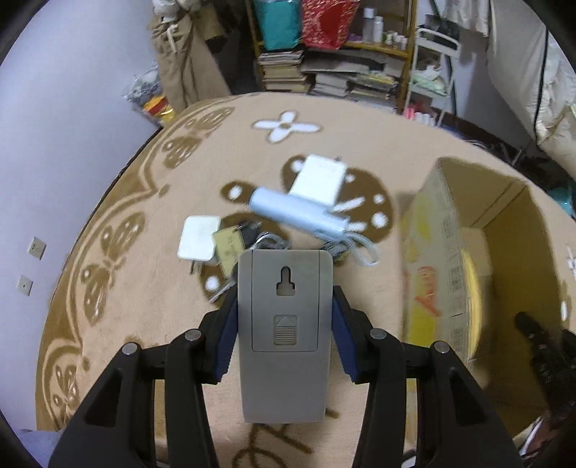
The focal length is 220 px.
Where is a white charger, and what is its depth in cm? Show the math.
Location: (320, 176)
Opposite edges: (299, 172), (341, 186)
Apparent size = √((341 − 299)² + (186 − 172)²) = 44 px
Real size ≈ 5.2 cm
Depth = focal length × real size / apparent size = 220 × 5.2 / 44 = 26.0 cm
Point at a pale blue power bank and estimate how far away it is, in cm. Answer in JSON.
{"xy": [295, 210], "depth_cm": 23.7}
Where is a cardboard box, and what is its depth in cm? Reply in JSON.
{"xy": [446, 252], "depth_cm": 13.2}
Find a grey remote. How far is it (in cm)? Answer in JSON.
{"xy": [284, 323], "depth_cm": 10.3}
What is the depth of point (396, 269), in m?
0.218
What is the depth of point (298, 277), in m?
0.107
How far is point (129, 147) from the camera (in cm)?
91.2
